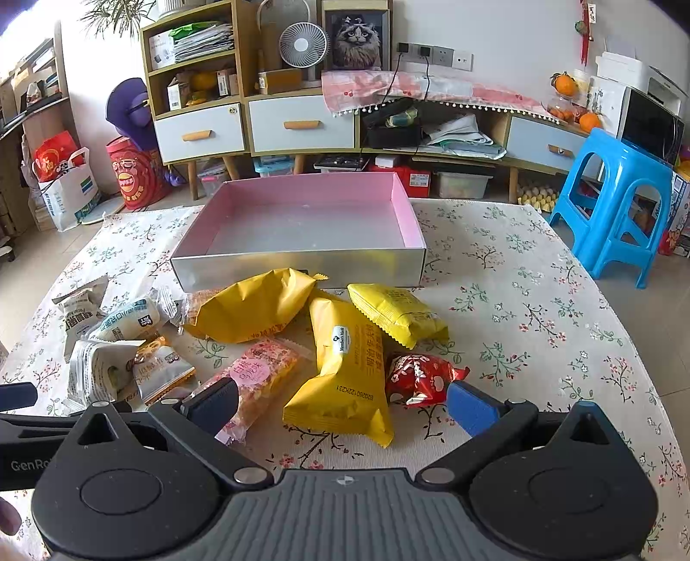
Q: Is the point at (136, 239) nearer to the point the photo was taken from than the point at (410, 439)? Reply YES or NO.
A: NO
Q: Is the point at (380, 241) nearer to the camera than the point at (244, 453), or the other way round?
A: the point at (244, 453)
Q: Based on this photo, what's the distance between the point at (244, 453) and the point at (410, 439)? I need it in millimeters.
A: roughly 114 mm
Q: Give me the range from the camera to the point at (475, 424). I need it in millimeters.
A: roughly 102 mm
